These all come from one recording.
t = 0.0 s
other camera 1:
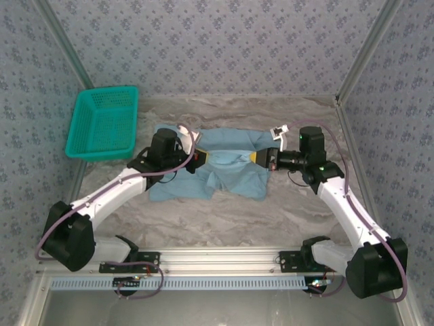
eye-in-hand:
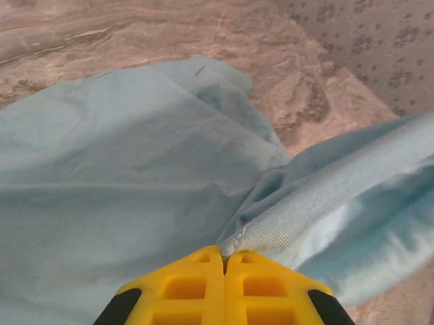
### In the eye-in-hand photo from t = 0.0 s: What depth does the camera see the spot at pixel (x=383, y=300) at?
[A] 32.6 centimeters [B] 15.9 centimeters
A

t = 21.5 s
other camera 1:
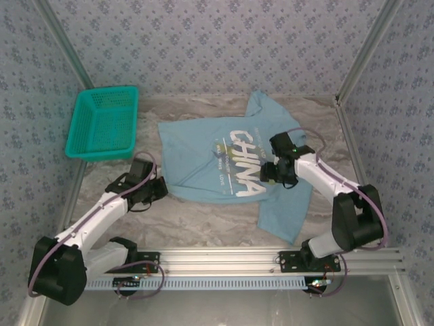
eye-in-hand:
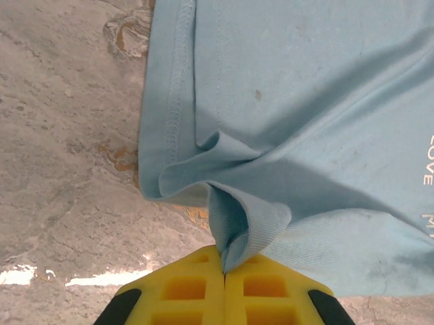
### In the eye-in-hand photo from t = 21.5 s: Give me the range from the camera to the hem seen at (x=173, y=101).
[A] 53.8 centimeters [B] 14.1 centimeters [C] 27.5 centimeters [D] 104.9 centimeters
B

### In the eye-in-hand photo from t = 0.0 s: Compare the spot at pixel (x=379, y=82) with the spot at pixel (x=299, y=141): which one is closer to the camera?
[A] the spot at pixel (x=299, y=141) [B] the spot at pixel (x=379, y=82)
A

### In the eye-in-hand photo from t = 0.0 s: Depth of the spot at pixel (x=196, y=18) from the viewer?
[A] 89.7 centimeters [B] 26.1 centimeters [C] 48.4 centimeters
C

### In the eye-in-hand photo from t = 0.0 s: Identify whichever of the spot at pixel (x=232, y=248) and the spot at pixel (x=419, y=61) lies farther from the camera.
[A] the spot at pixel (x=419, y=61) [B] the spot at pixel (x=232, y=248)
A

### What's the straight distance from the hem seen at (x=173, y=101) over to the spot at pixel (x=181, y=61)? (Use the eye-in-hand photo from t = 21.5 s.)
2.2 centimeters

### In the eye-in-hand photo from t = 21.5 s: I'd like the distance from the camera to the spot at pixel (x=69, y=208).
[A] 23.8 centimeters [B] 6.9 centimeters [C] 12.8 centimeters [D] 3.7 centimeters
C

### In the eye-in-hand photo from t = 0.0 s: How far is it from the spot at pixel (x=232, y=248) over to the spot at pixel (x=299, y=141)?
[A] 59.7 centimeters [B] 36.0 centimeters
B

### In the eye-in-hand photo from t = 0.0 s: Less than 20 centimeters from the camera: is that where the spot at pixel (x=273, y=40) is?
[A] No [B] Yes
A

